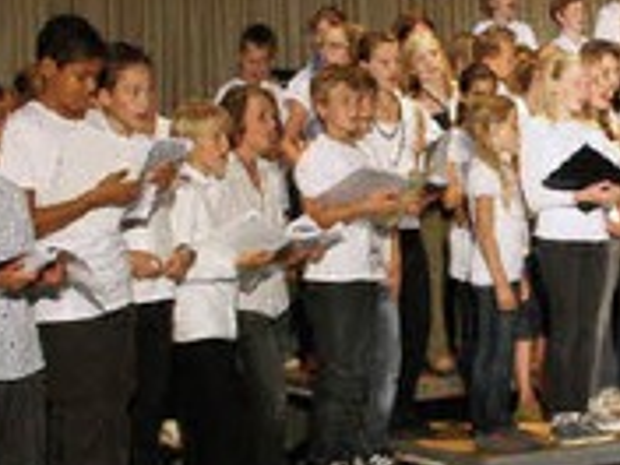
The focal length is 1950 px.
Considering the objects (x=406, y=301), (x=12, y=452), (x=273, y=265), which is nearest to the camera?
(x=12, y=452)

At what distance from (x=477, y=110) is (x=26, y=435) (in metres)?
2.48

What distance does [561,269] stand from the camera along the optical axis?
279 inches

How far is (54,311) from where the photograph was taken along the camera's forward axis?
565cm

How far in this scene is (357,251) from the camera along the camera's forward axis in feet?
23.1

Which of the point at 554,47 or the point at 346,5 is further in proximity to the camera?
the point at 346,5

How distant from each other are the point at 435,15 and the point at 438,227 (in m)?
7.09

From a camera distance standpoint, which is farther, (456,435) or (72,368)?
(456,435)

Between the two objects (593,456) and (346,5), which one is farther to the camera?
(346,5)

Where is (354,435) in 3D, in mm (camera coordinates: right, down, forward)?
(162, 742, 7148)

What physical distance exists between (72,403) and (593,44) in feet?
9.18

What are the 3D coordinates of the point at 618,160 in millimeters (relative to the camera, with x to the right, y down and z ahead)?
(1167, -274, 7332)

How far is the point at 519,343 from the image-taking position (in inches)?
307

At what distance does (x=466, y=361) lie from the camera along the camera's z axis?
8039 millimetres

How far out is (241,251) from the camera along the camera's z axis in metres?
6.42

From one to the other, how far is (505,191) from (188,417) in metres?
1.60

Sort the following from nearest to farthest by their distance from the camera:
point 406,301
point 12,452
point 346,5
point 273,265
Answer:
point 12,452 < point 273,265 < point 406,301 < point 346,5

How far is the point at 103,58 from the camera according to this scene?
19.3 ft

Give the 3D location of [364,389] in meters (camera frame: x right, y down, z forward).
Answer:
(0.20, 0.58, 7.21)

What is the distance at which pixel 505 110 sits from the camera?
23.7ft

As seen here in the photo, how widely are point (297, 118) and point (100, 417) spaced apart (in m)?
2.99

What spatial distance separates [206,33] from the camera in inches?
559

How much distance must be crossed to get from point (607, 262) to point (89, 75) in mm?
2292
